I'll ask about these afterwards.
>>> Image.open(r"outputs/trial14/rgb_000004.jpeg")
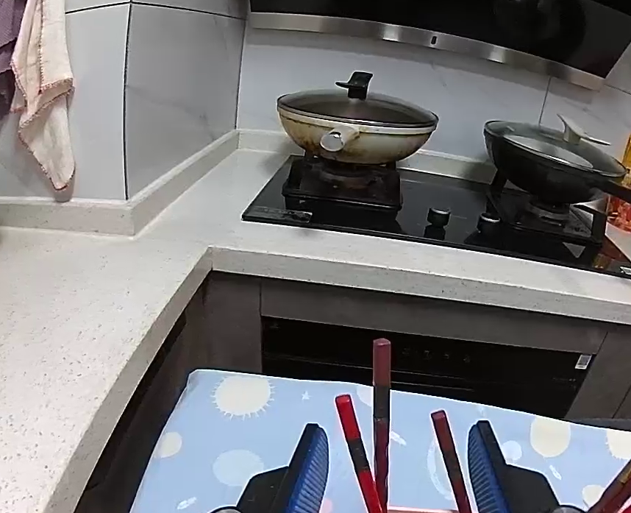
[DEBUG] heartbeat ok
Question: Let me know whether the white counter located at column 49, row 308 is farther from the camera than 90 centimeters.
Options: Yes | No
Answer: No

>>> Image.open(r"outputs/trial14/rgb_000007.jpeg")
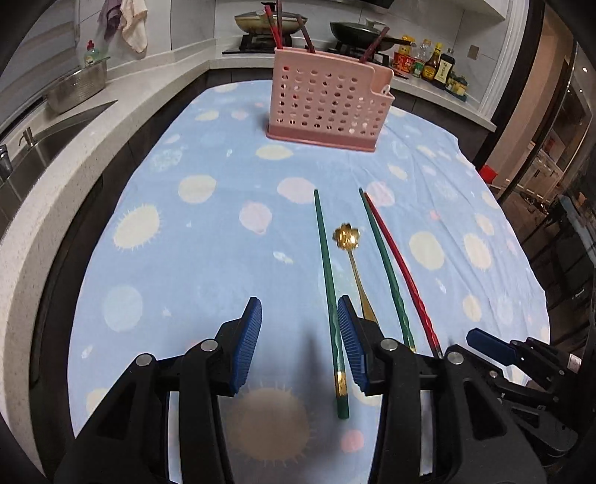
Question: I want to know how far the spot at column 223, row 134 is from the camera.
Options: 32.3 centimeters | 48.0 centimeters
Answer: 32.3 centimeters

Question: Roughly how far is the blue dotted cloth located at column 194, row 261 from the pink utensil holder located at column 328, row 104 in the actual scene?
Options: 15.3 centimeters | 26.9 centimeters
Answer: 26.9 centimeters

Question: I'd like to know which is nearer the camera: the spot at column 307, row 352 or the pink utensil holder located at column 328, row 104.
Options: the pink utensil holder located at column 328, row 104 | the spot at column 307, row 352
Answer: the spot at column 307, row 352

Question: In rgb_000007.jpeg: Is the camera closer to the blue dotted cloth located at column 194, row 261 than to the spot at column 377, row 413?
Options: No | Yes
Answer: No

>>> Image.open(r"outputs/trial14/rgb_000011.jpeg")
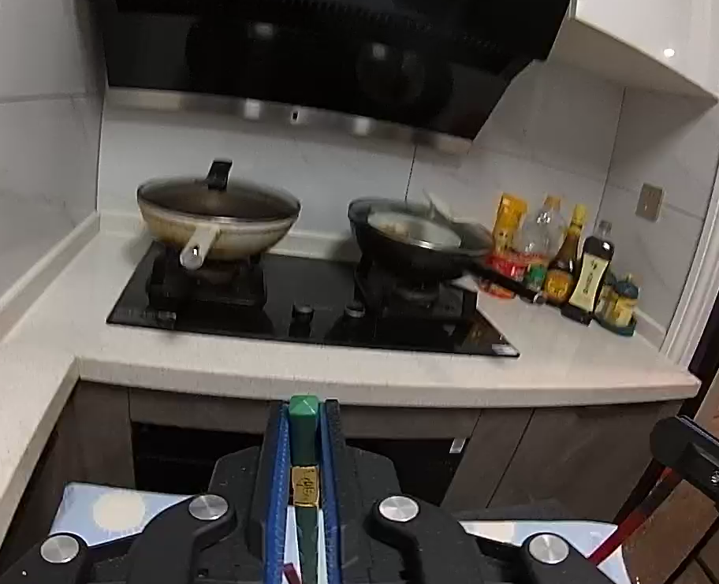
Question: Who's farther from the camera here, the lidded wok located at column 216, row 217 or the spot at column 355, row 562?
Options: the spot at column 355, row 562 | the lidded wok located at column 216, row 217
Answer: the lidded wok located at column 216, row 217

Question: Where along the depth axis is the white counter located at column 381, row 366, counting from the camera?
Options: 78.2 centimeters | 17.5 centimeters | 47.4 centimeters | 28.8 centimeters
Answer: 78.2 centimeters

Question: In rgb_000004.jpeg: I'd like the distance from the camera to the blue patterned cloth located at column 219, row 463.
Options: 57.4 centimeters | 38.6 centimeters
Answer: 38.6 centimeters

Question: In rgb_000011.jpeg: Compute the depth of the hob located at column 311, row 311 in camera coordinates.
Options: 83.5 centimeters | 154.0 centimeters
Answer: 83.5 centimeters

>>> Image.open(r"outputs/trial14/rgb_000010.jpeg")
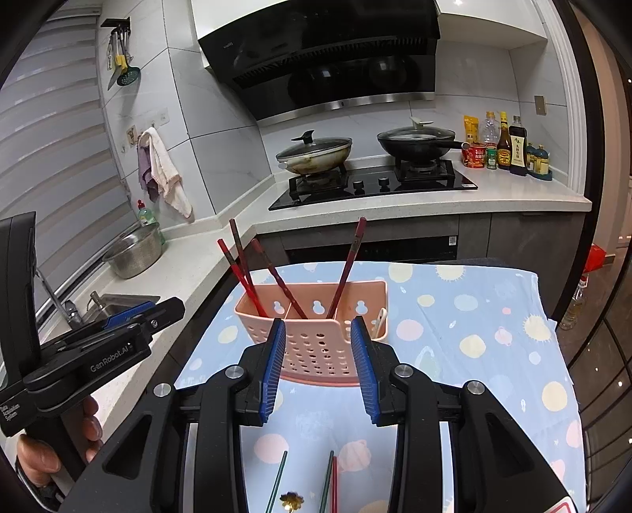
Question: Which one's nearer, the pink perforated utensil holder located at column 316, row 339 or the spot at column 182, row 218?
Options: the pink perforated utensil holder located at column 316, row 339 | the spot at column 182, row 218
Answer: the pink perforated utensil holder located at column 316, row 339

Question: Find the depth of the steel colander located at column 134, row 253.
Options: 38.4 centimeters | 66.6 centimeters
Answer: 66.6 centimeters

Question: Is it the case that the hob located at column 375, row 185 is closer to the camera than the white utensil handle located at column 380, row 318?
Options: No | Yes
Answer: No

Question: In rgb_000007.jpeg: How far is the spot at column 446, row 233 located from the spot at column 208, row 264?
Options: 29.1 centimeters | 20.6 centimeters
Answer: 29.1 centimeters

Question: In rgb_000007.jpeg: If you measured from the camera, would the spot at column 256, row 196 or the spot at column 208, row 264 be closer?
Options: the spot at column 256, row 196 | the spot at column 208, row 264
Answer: the spot at column 208, row 264

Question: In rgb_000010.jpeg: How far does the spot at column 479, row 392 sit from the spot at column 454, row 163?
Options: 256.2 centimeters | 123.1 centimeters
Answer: 123.1 centimeters

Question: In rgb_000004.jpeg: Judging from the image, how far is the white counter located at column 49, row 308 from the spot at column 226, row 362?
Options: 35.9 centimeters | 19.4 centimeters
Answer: 35.9 centimeters

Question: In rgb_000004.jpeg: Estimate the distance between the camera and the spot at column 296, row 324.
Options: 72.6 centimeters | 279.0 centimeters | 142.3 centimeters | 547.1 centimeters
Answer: 72.6 centimeters

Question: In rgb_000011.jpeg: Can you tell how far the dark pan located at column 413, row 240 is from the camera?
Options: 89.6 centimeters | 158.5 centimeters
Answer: 89.6 centimeters

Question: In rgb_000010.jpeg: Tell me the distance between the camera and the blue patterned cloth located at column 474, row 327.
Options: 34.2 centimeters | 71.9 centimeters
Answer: 34.2 centimeters

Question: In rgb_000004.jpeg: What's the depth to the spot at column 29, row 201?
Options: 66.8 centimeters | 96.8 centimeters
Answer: 66.8 centimeters

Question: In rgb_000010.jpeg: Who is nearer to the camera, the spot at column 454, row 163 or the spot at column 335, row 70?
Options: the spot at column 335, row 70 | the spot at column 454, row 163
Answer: the spot at column 335, row 70

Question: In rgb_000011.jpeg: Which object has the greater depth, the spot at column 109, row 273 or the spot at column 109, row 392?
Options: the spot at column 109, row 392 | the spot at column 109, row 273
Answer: the spot at column 109, row 273

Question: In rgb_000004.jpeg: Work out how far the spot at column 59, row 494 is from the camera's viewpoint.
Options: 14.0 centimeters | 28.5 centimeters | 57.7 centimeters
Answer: 28.5 centimeters

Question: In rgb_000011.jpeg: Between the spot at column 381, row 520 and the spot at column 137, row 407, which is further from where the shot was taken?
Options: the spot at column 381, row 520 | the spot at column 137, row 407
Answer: the spot at column 137, row 407

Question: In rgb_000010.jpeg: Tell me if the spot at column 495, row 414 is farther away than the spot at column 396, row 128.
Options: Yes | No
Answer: No

